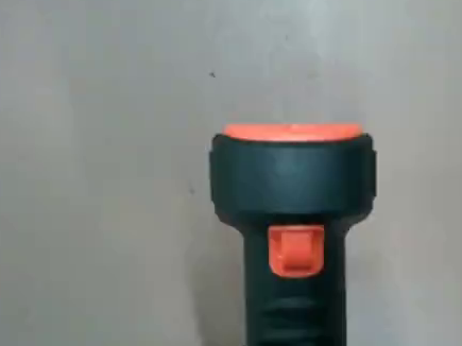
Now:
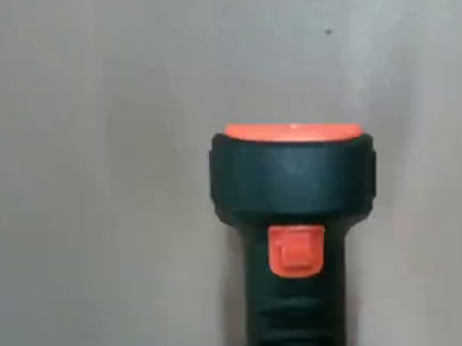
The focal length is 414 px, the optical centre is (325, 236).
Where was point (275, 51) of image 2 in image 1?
[173, 98]
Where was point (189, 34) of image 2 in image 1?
[94, 100]
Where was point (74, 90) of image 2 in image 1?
[7, 171]
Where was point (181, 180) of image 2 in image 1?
[118, 230]
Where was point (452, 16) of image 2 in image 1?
[327, 31]
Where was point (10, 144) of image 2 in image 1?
out of view
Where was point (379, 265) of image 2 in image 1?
hidden
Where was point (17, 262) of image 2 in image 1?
out of view
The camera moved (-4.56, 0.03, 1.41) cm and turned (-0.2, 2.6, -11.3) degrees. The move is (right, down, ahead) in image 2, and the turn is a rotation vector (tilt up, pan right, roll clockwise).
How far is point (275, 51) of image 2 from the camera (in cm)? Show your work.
Match in image 1: (173, 98)
Lens distortion: small
Corrected for the turn = (173, 98) rotated by (0.2, -2.6, 11.3) degrees = (182, 65)
Disparity in x = 182 − 275 = -93 px
Pixels from centre = 182 − 325 = -143 px
Depth = (focal length × move right − pixels from centre × move ahead) ÷ disparity = (414 × (-4.56) − (-143) × 1.41) ÷ (-93) = (-1887.84 − (-201.63)) ÷ (-93) = -1686.21 ÷ (-93) = 18.1 cm
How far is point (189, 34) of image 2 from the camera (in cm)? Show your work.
Match in image 1: (94, 100)
Lens distortion: small
Corrected for the turn = (94, 100) rotated by (0.2, -2.6, 11.3) degrees = (101, 49)
Disparity in x = 101 − 189 = -88 px
Pixels from centre = 101 − 325 = -224 px
Depth = (focal length × move right − pixels from centre × move ahead) ÷ disparity = (414 × (-4.56) − (-224) × 1.41) ÷ (-88) = (-1887.84 − (-315.84)) ÷ (-88) = -1572 ÷ (-88) = 17.9 cm
